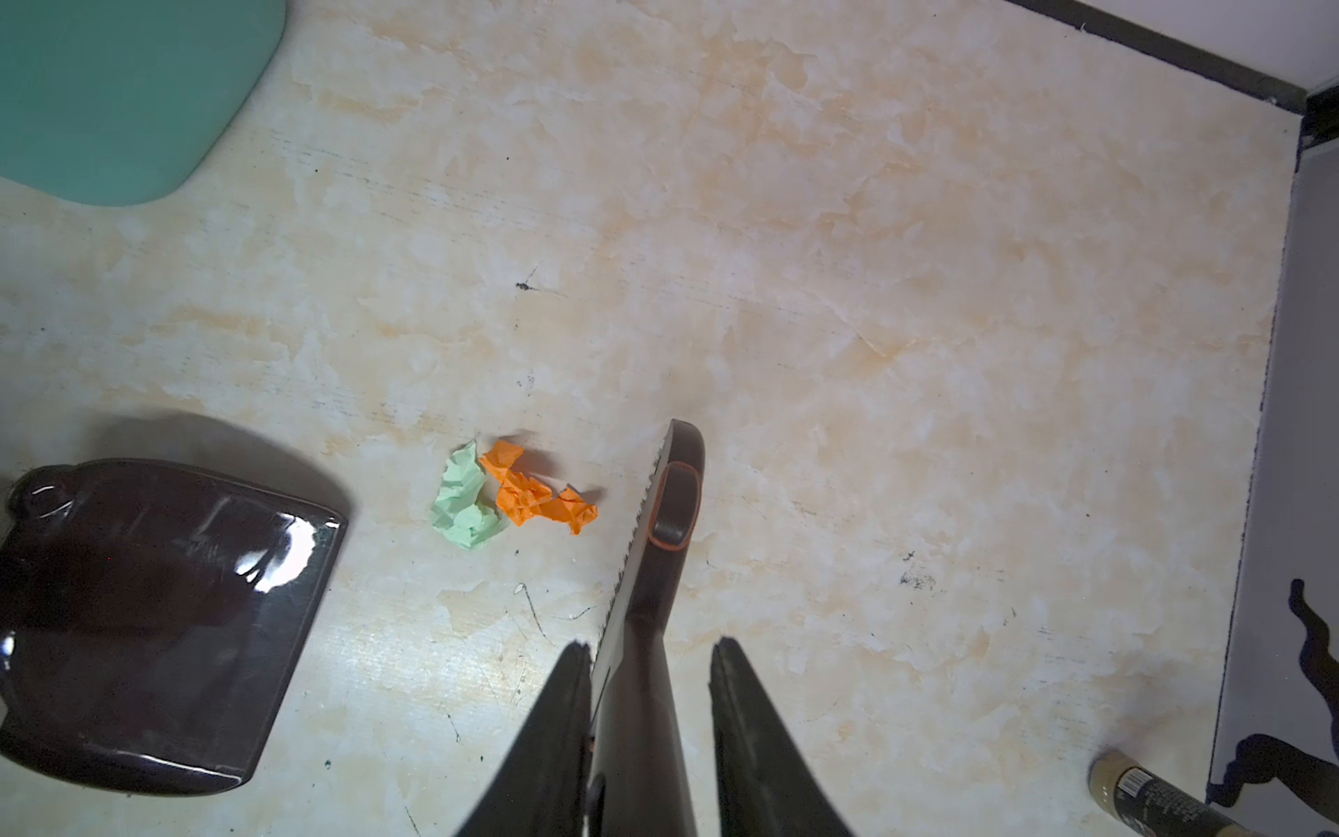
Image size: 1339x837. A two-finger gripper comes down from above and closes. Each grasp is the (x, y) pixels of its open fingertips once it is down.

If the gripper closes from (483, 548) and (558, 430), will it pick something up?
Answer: Yes

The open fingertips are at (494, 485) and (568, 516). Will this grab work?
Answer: No

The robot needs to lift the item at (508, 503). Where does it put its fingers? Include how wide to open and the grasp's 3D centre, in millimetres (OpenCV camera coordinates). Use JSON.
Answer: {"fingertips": [[507, 536], [554, 467]], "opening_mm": 49, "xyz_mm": [-74, 61, 294]}

